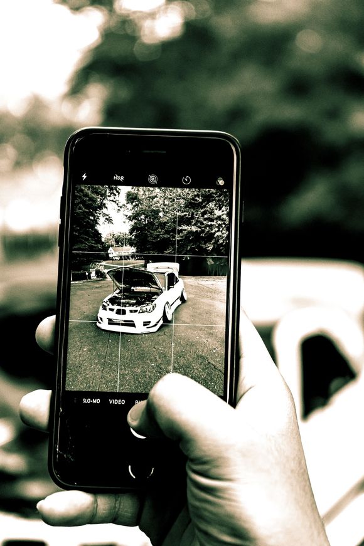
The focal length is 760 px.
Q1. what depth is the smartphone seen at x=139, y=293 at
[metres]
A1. 0.288 metres.

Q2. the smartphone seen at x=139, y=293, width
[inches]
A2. 2.7 inches.

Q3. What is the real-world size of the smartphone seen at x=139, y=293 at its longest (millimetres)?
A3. 138 millimetres.

